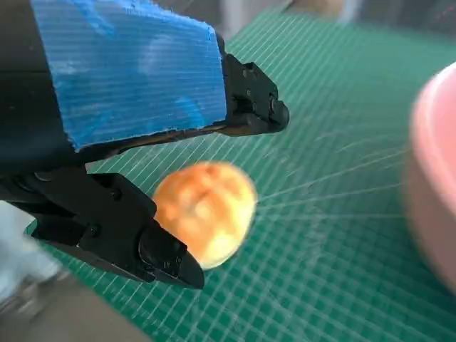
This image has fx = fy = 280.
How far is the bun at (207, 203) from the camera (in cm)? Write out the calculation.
Real span ~ 6.7 cm
Endpoints: (175, 171), (243, 241)
Span in pixels = sqrt((243 - 175)**2 + (241 - 171)**2) = 98 px
Distance = focal length * real span / span in pixels = 280 * 6.7 / 98 = 19.1 cm
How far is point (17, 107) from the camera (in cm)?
4.7
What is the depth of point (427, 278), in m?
0.178
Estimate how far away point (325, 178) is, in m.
0.230
